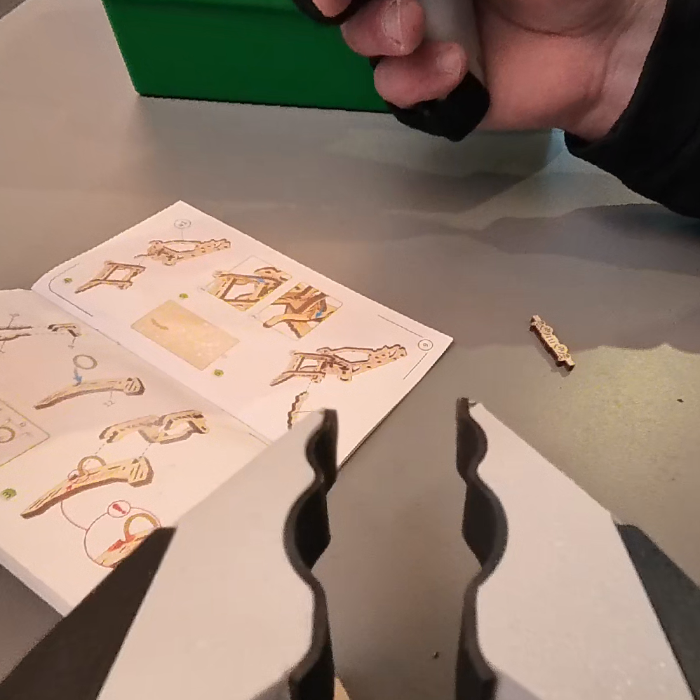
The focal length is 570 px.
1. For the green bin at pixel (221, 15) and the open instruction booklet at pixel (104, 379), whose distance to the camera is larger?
green bin
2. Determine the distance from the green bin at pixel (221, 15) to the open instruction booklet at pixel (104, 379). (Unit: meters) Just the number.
0.236
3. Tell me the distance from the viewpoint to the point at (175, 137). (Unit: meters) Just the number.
0.368
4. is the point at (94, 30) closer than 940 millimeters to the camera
yes
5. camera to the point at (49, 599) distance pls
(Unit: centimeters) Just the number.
15.4
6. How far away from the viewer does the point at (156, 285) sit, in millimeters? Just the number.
273
